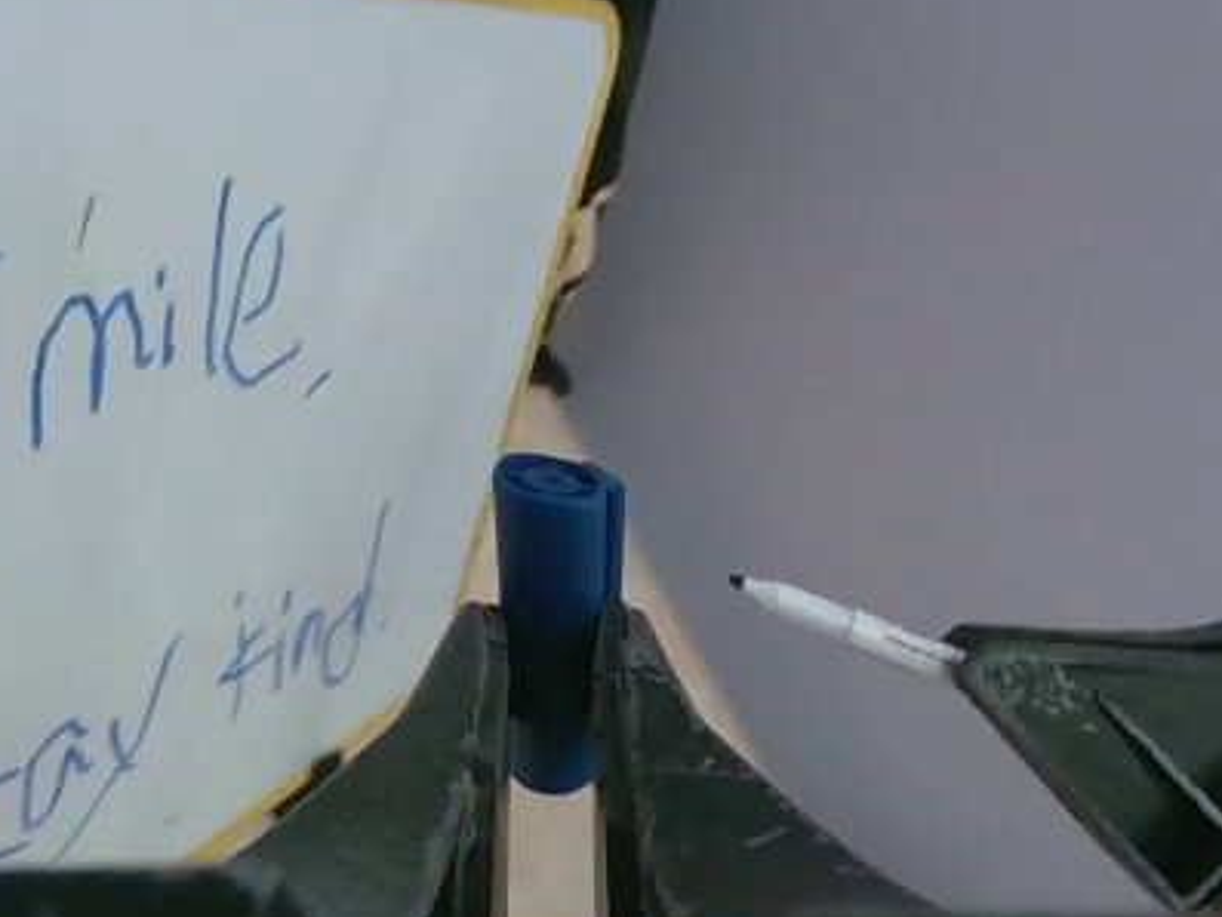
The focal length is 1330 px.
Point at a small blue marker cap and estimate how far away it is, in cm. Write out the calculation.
Pixel: (555, 496)
Opposite edges: (558, 460), (558, 792)
Apparent size = 792 - 460 = 332 px
Physical size: about 3.7 cm
Distance = focal length * physical size / apparent size = 1330 * 3.7 / 332 = 14.8 cm
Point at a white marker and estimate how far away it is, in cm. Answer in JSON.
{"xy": [844, 623], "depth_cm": 34.3}
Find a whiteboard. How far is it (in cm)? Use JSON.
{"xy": [38, 213], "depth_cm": 25.5}
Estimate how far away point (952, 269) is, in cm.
80.1
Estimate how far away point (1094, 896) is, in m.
0.784
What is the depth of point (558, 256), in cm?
49.1
